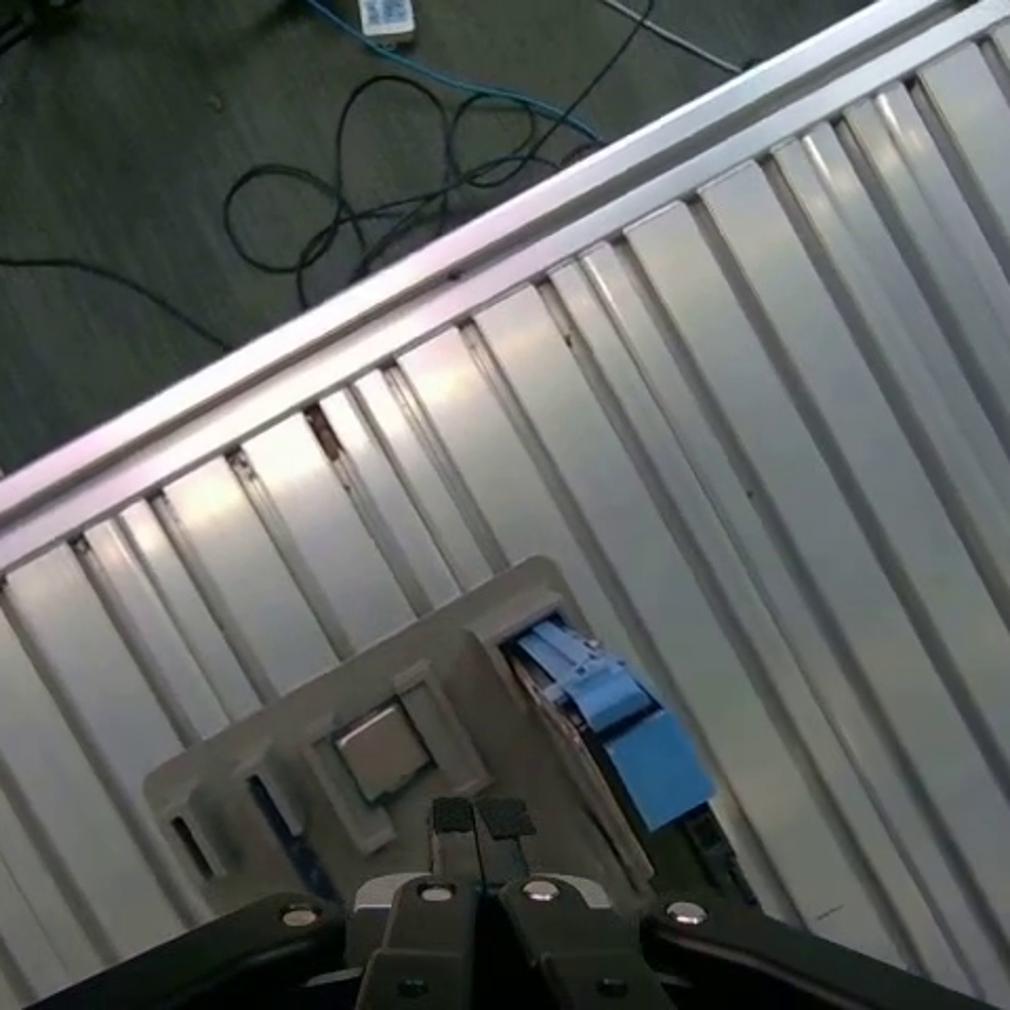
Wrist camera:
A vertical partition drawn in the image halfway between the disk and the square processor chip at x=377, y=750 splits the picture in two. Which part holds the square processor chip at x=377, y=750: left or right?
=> Left.
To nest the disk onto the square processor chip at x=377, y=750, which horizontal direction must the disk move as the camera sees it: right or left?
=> Left.
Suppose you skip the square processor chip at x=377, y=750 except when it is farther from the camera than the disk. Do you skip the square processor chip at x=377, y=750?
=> No.
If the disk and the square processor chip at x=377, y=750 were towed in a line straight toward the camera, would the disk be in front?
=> Yes.
